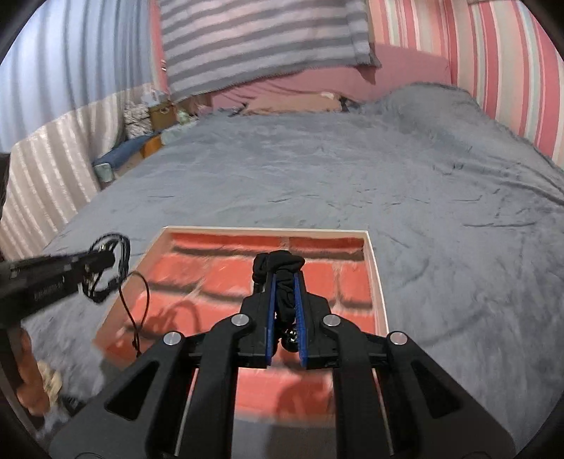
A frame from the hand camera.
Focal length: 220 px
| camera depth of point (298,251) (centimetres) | 32.4 |
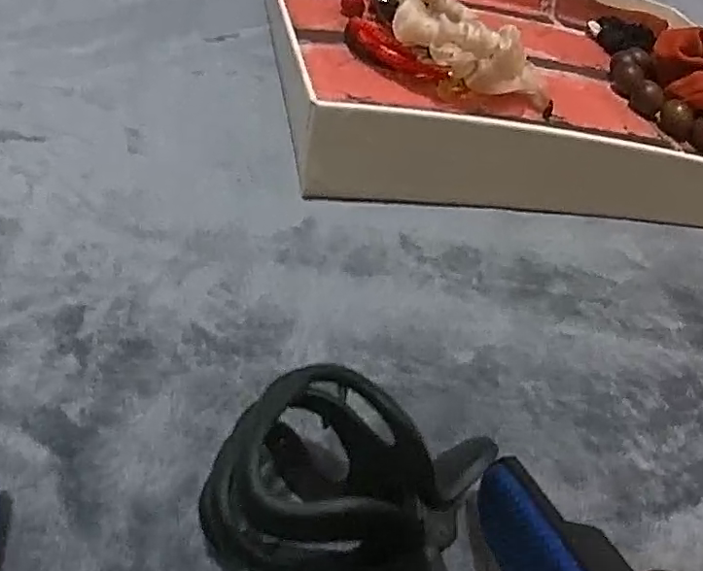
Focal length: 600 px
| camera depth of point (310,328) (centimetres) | 15.7 |
